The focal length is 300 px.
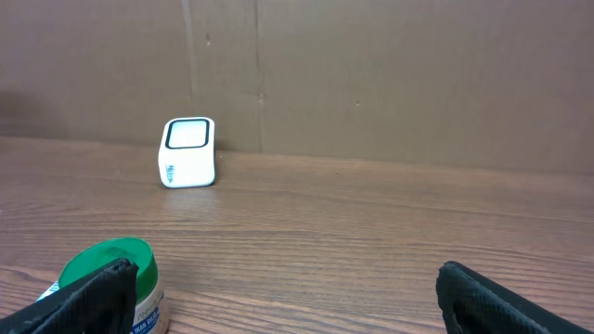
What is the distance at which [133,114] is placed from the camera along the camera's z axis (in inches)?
26.80

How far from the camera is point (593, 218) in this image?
1.460 ft

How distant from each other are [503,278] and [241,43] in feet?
1.801

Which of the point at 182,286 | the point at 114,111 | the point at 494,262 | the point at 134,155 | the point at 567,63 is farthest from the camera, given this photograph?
the point at 114,111

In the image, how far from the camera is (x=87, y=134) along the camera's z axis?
72.4cm

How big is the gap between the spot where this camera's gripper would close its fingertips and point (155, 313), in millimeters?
215

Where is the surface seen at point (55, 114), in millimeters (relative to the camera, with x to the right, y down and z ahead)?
(-576, -123, 717)

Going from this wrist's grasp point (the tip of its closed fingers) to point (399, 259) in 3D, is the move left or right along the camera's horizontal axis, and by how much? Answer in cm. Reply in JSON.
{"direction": "right", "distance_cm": 12.8}

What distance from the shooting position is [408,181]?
1.792 feet

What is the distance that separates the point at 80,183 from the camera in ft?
1.738

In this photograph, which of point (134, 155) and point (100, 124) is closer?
point (134, 155)

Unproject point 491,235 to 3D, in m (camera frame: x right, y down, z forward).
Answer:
(0.268, 0.095, 0.406)

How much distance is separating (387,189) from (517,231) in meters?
0.189

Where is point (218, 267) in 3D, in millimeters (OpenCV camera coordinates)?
(-89, 119, 351)

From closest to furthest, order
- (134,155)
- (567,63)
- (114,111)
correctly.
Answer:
(567,63) → (134,155) → (114,111)

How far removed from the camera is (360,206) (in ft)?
1.545

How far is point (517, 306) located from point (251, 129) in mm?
607

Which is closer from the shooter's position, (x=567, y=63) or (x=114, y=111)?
(x=567, y=63)

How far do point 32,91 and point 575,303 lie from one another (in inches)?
40.98

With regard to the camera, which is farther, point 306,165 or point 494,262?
point 306,165

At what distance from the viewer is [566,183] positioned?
1.785 ft

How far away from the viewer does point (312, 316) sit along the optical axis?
29.3 cm

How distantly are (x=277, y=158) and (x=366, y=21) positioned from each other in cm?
30.8

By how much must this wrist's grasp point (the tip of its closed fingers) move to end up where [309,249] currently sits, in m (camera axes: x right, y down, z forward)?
(0.019, 0.070, 0.286)

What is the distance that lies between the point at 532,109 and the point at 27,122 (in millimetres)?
1110

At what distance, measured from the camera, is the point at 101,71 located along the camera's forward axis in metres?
0.650

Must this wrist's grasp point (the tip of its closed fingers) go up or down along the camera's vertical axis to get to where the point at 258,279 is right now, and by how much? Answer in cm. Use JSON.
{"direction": "down", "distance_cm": 9.2}
